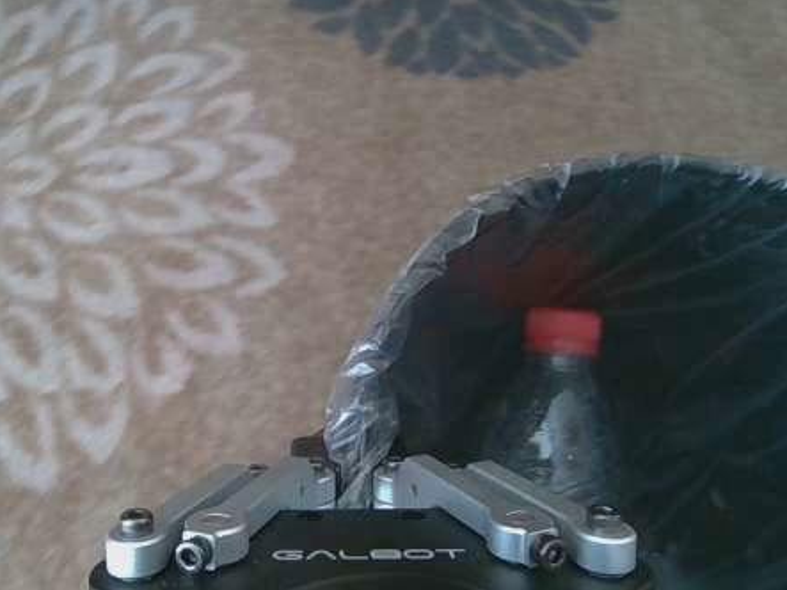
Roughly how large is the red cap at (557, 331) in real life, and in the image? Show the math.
True span ≈ 2.6 cm
Opposite edges: (524, 330), (601, 333)
Apparent span = √((601 − 524)² + (333 − 330)²) = 77 px
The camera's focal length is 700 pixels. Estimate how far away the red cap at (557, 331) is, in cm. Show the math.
Distance from the camera = focal length × true span / apparent span = 700 × 2.6 / 77 = 23.6 cm
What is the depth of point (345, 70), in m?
0.563
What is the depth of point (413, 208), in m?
0.515
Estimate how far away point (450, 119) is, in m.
0.555
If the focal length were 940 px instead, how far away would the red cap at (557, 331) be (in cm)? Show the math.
Distance from the camera = focal length × true span / apparent span = 940 × 2.6 / 77 = 31.7 cm
